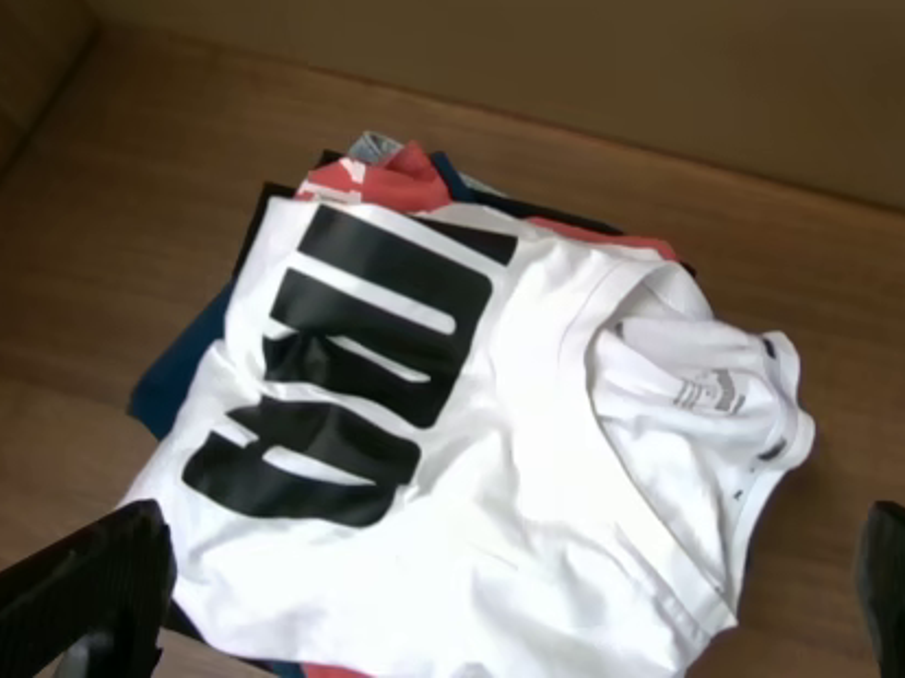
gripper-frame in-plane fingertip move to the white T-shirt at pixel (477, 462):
0.6 inches left, 4.2 inches down
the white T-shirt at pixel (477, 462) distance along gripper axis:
5.6 inches
